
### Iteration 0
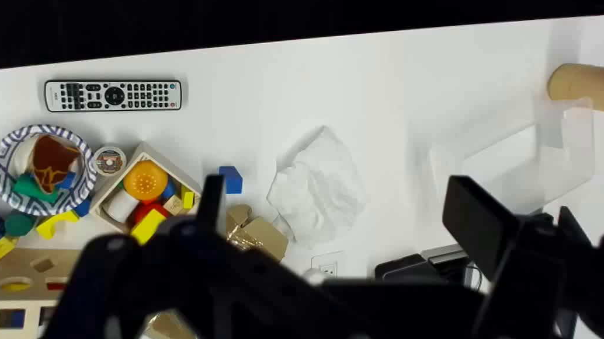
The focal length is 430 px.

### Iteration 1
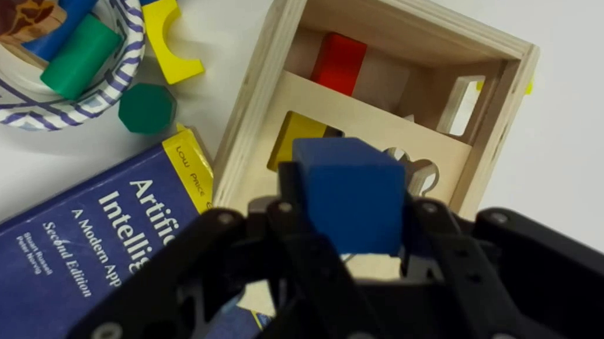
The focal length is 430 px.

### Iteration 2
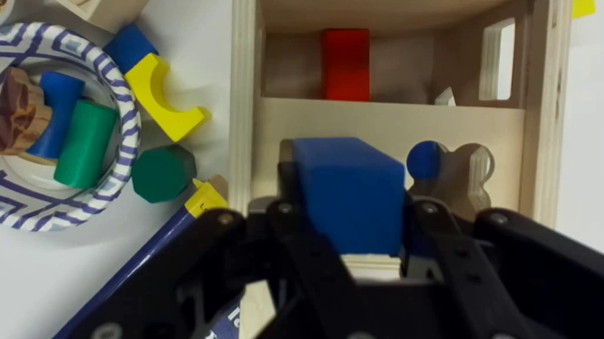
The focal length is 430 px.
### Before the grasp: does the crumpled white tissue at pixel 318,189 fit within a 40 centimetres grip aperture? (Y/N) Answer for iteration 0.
Y

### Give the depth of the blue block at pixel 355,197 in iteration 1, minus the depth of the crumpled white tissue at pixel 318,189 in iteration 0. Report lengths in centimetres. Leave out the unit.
-69.5

